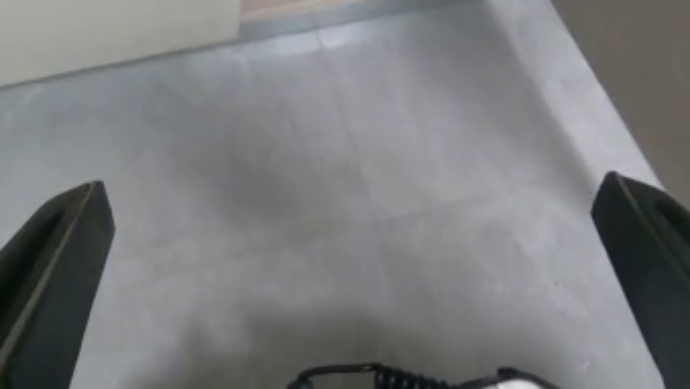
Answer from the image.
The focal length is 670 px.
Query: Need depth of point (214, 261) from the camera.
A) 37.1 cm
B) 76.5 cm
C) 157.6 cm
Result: B) 76.5 cm
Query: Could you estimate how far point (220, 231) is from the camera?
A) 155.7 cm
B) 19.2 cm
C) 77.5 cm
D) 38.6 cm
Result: C) 77.5 cm
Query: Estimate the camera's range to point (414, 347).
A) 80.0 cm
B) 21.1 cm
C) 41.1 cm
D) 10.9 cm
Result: A) 80.0 cm
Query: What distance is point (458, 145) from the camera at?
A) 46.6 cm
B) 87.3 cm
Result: B) 87.3 cm
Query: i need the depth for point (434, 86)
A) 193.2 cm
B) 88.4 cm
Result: B) 88.4 cm
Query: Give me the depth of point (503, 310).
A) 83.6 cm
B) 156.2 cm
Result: A) 83.6 cm
